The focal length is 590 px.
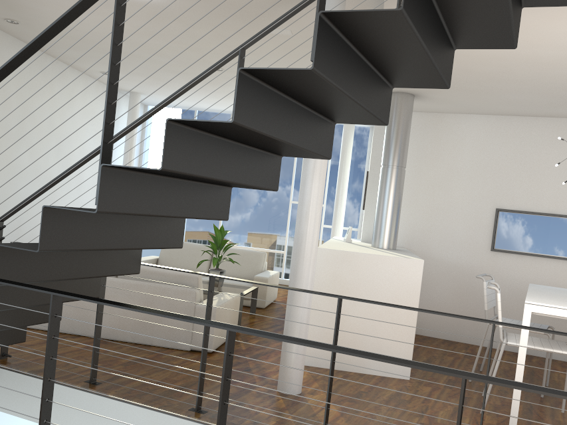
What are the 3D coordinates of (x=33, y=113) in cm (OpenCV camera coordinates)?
(-253, -99, 608)

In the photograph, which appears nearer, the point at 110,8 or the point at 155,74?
the point at 110,8

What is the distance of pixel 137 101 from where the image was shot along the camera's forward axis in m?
7.90

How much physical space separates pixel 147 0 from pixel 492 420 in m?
3.51

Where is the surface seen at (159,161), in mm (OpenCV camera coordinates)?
(-1858, -758, 8918)

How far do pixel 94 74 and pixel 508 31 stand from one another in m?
5.74

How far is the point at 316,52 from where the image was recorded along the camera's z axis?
5.74 feet

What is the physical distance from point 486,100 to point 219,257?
2.79 m

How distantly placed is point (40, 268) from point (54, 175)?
14.5 ft

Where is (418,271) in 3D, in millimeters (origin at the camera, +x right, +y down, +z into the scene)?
(933, 411, 4037)

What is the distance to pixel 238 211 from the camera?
8.75m

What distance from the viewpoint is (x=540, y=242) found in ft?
17.9

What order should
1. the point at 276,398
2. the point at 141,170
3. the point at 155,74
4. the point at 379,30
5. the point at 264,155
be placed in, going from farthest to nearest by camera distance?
the point at 155,74
the point at 276,398
the point at 264,155
the point at 141,170
the point at 379,30

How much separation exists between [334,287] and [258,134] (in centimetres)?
226

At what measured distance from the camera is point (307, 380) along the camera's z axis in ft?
12.4

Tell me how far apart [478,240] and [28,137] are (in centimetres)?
456

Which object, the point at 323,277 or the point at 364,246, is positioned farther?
the point at 364,246

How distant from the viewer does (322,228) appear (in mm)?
8548

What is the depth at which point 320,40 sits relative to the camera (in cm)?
177

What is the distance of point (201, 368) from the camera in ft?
9.80

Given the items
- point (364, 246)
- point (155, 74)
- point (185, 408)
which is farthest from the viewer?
point (155, 74)

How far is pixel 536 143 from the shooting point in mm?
5421

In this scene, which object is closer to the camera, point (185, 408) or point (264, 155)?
point (264, 155)
